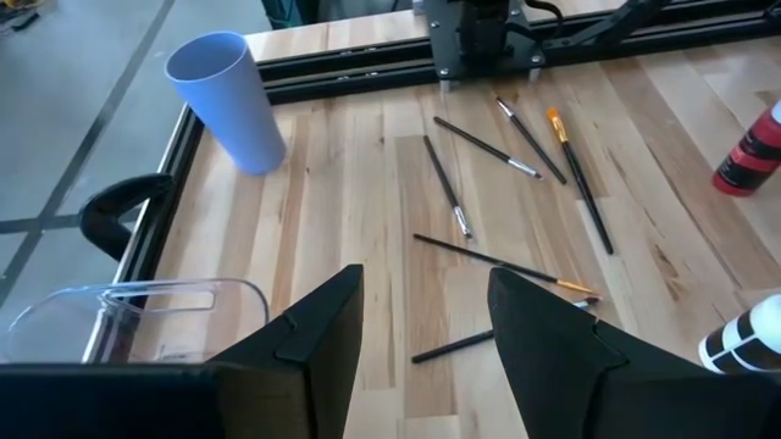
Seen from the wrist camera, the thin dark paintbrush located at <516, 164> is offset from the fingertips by 11.3 cm to the right.
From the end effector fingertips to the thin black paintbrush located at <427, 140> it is 34.3 cm.
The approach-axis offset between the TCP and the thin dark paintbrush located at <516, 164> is 29.8 cm.
